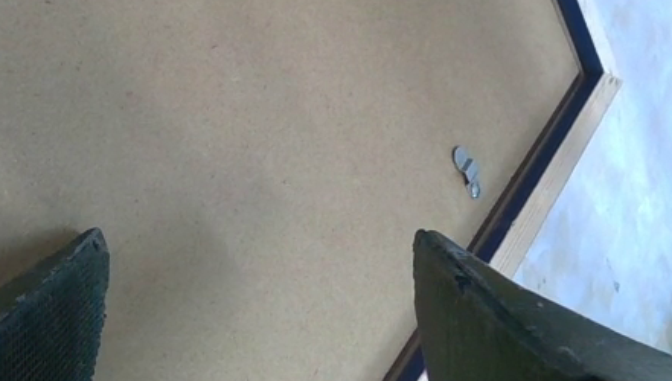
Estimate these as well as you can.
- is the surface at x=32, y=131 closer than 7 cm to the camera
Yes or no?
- No
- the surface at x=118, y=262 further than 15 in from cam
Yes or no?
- No
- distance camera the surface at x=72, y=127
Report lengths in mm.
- It's roughly 150 mm from the lens.
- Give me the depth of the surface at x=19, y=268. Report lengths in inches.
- I'd say 5 in.
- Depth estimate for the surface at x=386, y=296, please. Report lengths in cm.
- The surface at x=386, y=296 sits about 23 cm away.
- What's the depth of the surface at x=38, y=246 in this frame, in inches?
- Roughly 6 in.
